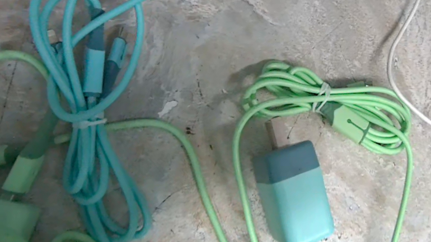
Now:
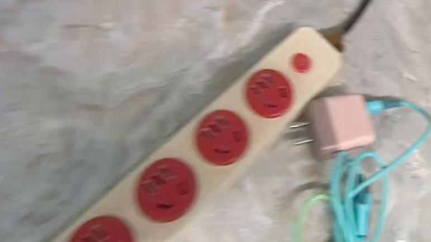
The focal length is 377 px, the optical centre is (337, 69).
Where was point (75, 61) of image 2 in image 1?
out of view
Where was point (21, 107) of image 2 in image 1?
out of view
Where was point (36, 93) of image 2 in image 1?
out of view
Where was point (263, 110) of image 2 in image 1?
out of view
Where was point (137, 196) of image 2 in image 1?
out of view
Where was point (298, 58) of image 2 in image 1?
out of view
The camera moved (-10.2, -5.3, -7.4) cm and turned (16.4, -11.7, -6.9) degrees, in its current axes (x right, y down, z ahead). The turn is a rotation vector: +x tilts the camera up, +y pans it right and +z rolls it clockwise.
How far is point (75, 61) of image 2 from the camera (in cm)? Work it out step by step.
Same point in image 1: out of view, so can't triangulate
Estimated depth ≈ 28.2 cm
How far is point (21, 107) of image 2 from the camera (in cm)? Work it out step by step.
Same point in image 1: out of view, so can't triangulate
Estimated depth ≈ 26.1 cm
